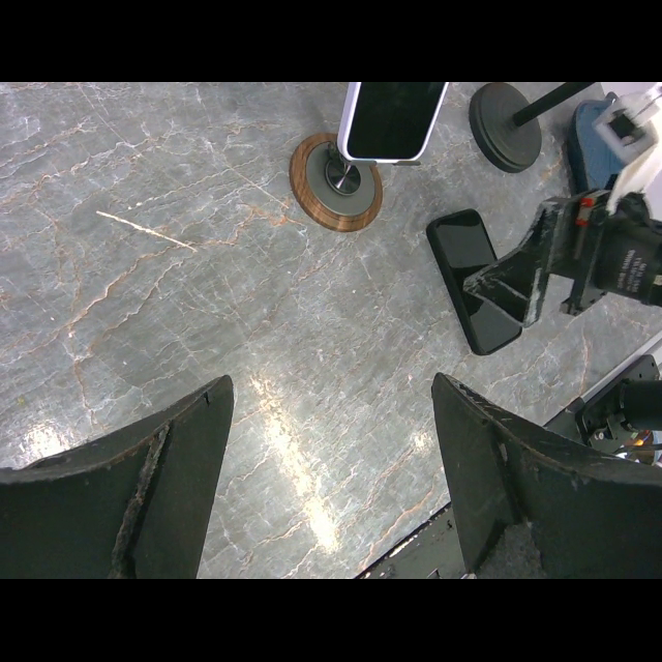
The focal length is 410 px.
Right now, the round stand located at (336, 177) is 261 millimetres from the gripper tips.
